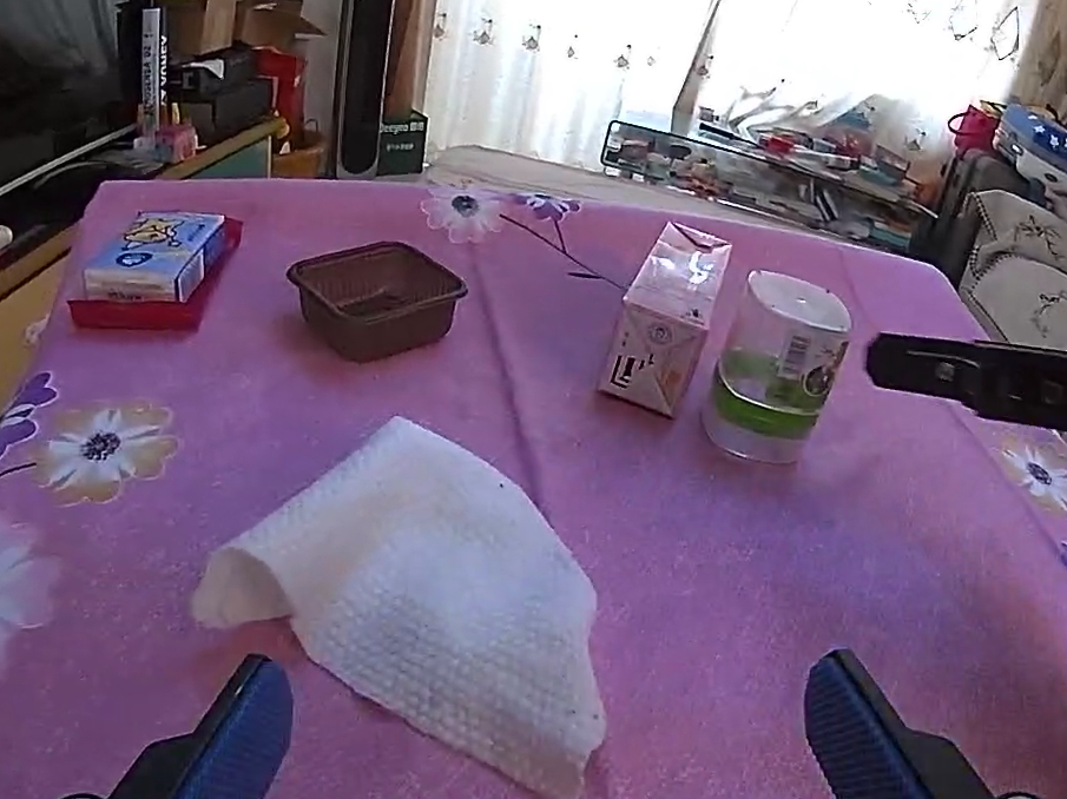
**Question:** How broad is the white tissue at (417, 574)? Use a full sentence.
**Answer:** The white tissue at (417, 574) is approximately 10 cm in width.

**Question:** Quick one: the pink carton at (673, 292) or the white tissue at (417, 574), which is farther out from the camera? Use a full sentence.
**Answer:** In terms of distance to the camera, between the white tissue at (417, 574) and the pink carton at (673, 292) the larger belongs to the pink carton.

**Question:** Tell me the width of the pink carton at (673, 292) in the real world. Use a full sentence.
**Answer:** The estimated width of the pink carton at (673, 292) is 4 cm.

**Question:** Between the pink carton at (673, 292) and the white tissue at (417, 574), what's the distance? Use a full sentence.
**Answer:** The actual distance between the pink carton at (673, 292) and the white tissue at (417, 574) is close to 18 cm.

